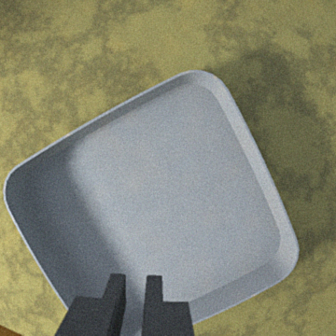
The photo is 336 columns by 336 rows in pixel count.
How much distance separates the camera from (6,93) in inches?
10.95

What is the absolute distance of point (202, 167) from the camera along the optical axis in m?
0.28

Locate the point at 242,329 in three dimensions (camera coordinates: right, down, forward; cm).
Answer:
(9.3, 19.9, 29.9)

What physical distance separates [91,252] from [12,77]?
218 millimetres

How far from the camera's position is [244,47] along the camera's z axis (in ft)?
0.91

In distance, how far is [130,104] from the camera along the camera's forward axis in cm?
24.8

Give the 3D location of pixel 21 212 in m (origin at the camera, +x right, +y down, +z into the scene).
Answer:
(-0.150, 0.046, 0.260)

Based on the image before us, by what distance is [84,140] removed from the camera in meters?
0.28

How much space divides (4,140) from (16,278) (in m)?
0.17

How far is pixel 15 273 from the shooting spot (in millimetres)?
293

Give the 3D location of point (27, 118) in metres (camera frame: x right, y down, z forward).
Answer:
(-0.155, -0.054, 0.280)

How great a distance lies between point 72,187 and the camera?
0.28m

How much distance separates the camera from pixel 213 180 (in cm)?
28.3

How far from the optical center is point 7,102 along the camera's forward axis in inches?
10.98
